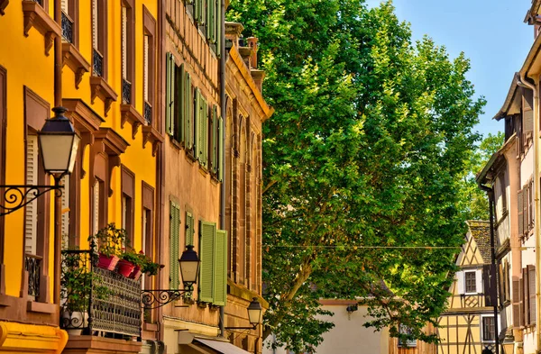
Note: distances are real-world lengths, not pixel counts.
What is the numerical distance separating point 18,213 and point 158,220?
26.6 ft

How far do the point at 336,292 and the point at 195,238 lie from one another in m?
18.4

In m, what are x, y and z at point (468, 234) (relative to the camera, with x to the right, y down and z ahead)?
(9.40, 2.74, 63.56)

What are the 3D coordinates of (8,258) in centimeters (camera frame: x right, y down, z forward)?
(-224, 69, 1146)

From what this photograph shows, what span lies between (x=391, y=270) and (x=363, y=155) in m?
5.84

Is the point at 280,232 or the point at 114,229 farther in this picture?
the point at 280,232

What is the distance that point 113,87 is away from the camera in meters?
16.7

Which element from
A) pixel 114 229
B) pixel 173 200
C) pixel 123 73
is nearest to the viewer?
pixel 114 229

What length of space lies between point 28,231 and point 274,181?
26809 millimetres

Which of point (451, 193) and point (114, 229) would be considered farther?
point (451, 193)

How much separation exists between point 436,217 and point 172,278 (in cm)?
2087

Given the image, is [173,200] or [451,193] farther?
[451,193]

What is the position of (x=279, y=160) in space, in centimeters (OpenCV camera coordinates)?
(25, -48, 3953)

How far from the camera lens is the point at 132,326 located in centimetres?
1516

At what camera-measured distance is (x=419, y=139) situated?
136ft

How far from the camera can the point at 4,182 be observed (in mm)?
11344

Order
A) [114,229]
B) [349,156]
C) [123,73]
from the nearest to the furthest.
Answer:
1. [114,229]
2. [123,73]
3. [349,156]

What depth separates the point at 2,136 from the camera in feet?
36.9

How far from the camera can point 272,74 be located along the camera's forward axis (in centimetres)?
3947

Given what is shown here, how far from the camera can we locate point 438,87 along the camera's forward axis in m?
44.2

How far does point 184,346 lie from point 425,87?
2315 cm

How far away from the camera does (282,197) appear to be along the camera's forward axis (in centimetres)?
3962

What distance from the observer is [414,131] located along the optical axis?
41219 millimetres
